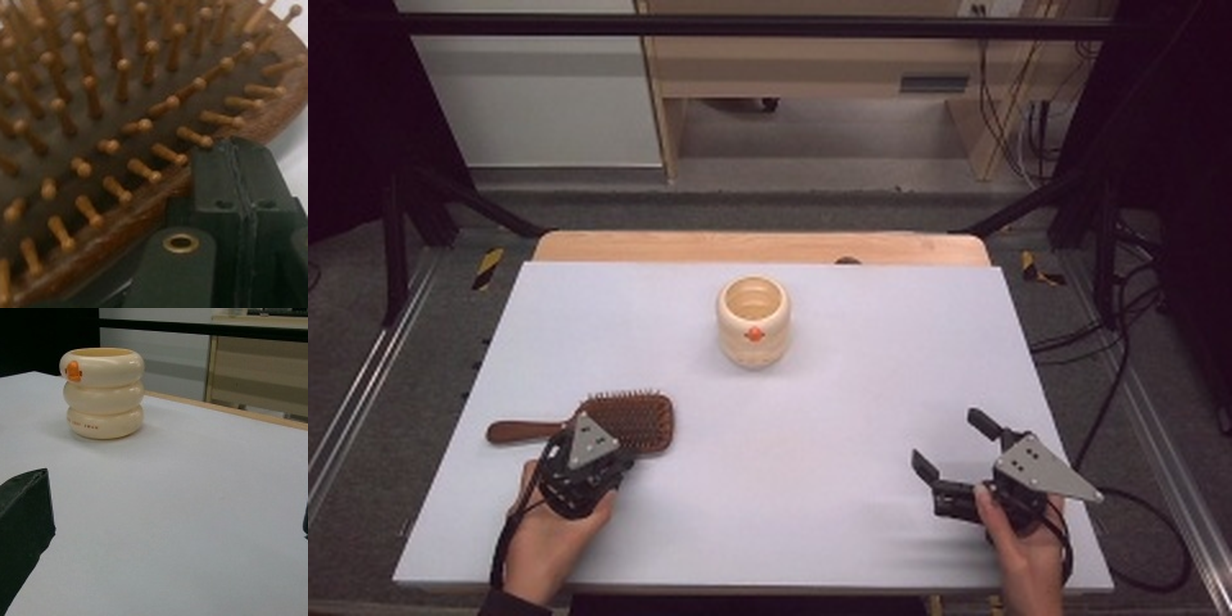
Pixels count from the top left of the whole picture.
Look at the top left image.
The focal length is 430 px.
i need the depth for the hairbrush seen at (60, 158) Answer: 9.7 centimetres
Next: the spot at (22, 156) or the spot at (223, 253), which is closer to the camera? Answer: the spot at (223, 253)
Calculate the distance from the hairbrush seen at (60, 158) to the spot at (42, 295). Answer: 2.9 centimetres
